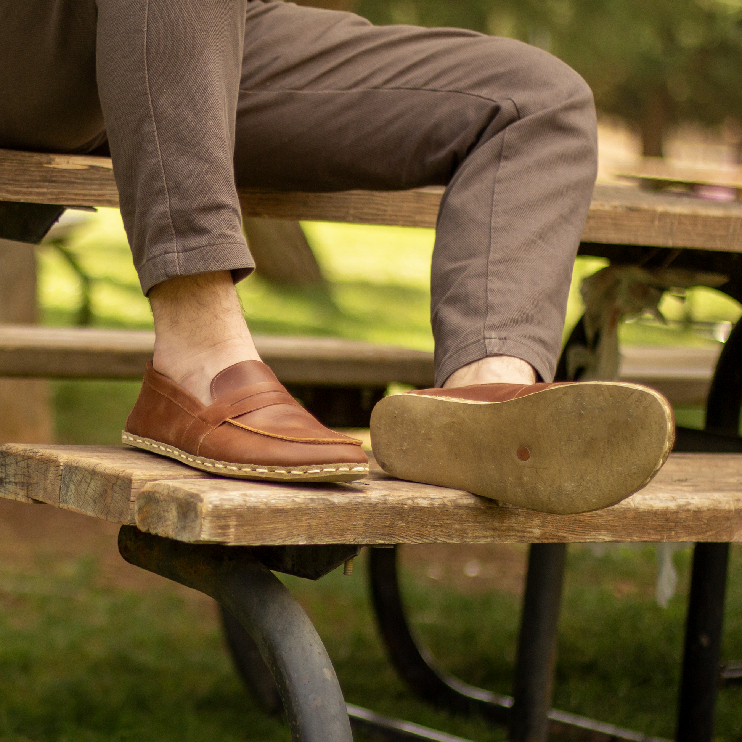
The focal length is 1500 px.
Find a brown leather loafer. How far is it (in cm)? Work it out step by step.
Pixel: (529, 441)
Edges: (371, 437), (672, 444)
Size in the image = sqrt((672 - 371)^2 + (444 - 437)^2) = 301 px
Actual size ≈ 28.0 cm
Depth = focal length * actual size / size in the image = 1500 * 28.0 / 301 = 139.5 cm
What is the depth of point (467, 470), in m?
1.448
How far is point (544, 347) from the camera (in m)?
1.584
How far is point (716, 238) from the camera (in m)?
1.936
